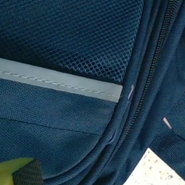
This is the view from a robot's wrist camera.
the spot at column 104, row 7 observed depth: 15.5 centimetres
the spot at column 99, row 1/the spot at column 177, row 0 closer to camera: the spot at column 99, row 1
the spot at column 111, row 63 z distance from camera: 15.6 centimetres
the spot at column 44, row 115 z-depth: 15.0 centimetres
